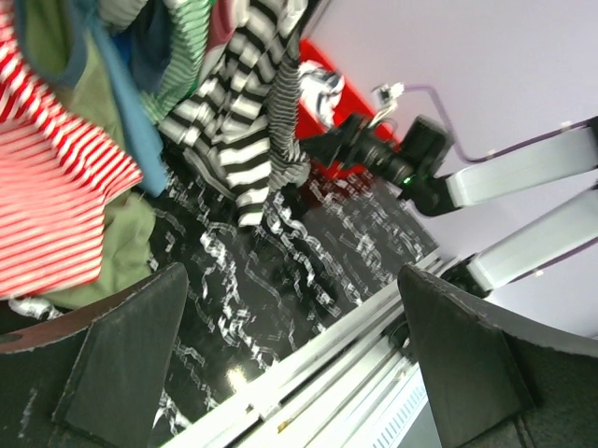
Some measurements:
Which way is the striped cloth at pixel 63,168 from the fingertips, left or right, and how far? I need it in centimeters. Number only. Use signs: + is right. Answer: -22.4
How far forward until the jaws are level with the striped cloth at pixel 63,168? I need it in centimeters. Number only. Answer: 18.0
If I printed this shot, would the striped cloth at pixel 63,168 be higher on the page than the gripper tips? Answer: yes
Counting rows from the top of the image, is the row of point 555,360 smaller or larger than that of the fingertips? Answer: larger
